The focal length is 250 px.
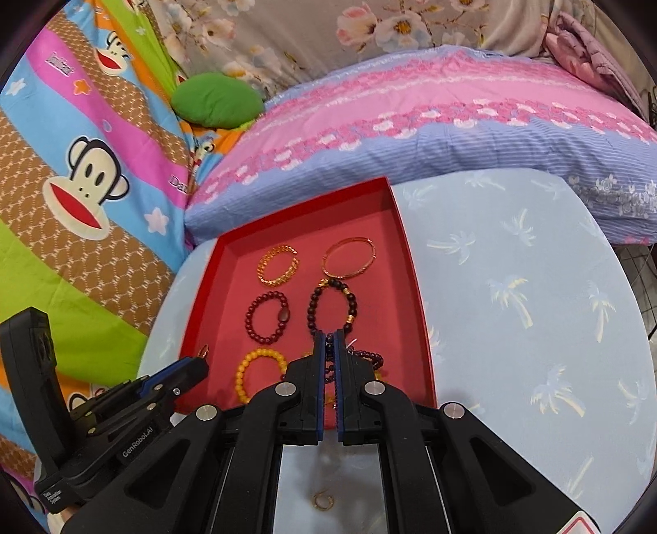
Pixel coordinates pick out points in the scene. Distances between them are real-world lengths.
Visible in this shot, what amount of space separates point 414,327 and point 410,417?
14.4cm

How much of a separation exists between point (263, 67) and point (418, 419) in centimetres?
119.5

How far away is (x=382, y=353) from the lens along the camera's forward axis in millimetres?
200

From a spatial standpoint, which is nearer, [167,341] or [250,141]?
[167,341]

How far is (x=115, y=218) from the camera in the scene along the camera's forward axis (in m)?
0.335

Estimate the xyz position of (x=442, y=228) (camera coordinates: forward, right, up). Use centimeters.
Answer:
(24.7, 11.9, 5.1)

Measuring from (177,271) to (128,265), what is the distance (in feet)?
0.372

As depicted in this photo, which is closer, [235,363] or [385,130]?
[235,363]

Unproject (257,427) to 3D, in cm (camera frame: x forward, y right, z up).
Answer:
(6.0, -2.0, -4.2)

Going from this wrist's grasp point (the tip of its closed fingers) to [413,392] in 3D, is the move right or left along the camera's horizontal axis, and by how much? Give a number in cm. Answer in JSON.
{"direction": "right", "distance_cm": 6.2}

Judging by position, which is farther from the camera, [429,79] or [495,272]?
[429,79]

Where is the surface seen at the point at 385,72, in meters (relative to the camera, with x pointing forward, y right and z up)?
(0.631, 0.187, 0.681)

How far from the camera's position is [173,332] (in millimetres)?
334

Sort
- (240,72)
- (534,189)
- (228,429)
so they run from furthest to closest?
(240,72)
(534,189)
(228,429)

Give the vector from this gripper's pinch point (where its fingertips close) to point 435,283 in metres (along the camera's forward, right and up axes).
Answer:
(0.087, 0.094, 0.030)

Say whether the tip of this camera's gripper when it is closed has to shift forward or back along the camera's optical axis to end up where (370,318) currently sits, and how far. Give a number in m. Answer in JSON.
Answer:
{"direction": "forward", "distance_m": 0.094}

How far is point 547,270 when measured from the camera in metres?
0.170

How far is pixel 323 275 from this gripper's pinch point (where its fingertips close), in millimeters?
153

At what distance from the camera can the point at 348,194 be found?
0.280m

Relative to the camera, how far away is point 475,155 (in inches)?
11.15

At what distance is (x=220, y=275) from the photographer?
31.8 cm

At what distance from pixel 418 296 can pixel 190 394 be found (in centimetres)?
24.2

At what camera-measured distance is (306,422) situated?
6.8cm

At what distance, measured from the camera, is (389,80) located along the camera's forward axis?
56.1cm

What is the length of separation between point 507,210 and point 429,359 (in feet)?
0.664

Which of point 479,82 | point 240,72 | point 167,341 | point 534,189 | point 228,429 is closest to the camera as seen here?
point 228,429

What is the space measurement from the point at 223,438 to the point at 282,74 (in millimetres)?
1188
